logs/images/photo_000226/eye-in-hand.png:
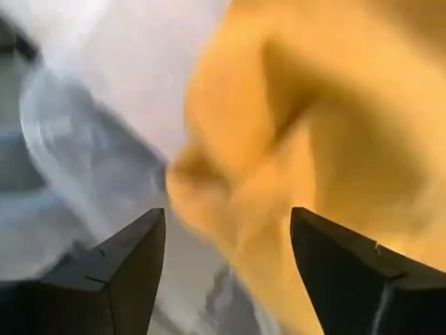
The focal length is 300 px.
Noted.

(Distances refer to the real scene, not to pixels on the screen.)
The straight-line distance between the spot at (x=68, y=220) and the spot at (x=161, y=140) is 591 mm.
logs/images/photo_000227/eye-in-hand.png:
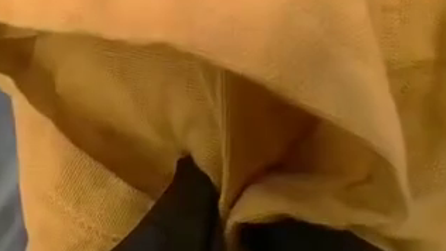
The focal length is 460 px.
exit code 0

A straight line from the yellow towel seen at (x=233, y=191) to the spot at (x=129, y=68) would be 34 mm long.
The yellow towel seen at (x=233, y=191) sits 88 mm from the camera.
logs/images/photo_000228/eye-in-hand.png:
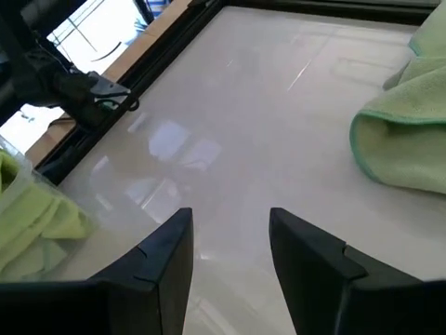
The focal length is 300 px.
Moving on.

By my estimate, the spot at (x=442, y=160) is 282 mm from the camera.
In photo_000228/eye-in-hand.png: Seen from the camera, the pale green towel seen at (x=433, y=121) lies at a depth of 294 mm.
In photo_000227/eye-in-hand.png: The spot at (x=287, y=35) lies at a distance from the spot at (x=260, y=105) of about 15 mm.
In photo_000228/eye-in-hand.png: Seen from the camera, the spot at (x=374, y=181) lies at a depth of 341 mm.
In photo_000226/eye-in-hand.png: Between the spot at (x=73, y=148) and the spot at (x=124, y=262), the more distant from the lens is the spot at (x=73, y=148).
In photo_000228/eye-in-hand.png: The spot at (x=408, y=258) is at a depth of 292 mm.
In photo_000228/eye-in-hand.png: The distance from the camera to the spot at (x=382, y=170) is 320 mm.
